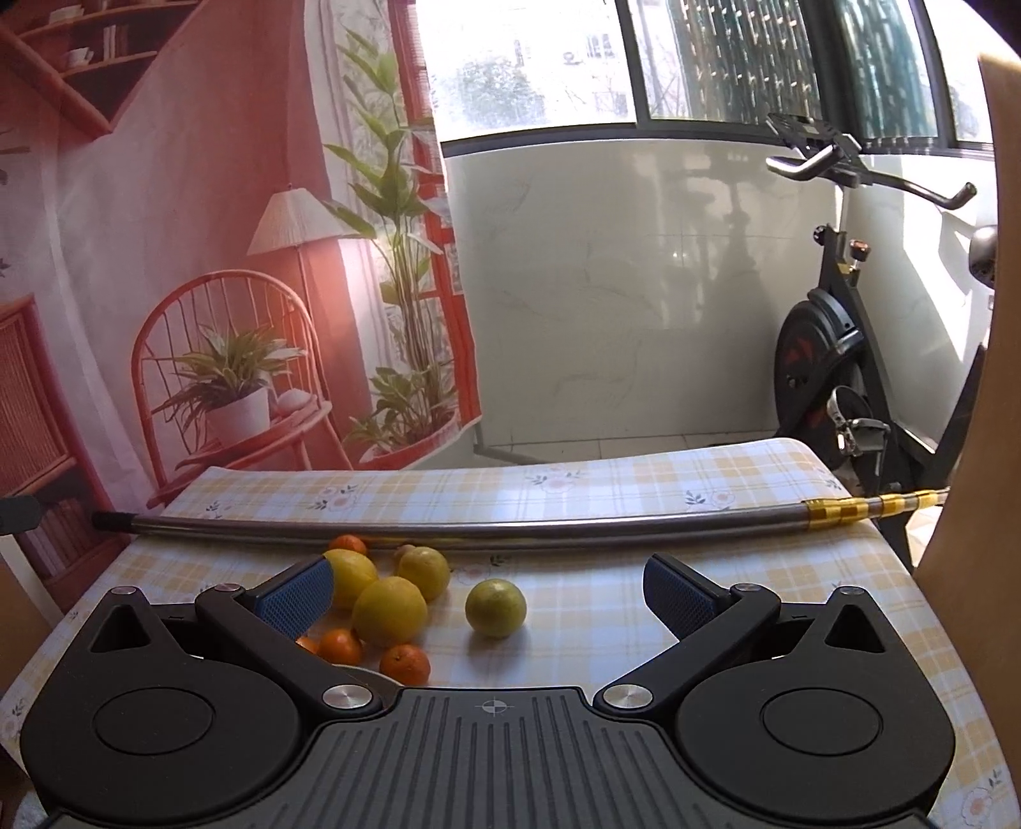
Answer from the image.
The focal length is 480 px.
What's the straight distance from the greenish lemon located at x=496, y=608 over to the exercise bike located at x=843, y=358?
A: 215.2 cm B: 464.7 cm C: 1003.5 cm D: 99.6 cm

D

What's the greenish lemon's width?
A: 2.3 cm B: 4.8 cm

B

